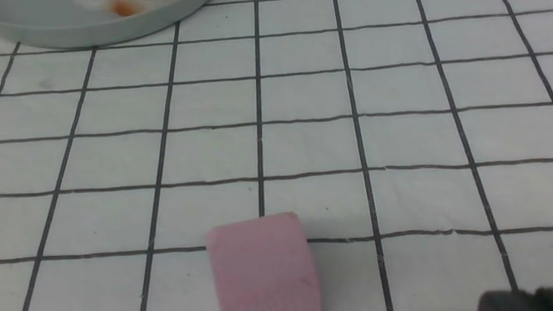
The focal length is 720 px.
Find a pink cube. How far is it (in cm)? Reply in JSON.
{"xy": [261, 257], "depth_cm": 25.6}
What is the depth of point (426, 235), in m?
0.30
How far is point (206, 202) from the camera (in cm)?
32.7
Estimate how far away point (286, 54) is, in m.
0.41
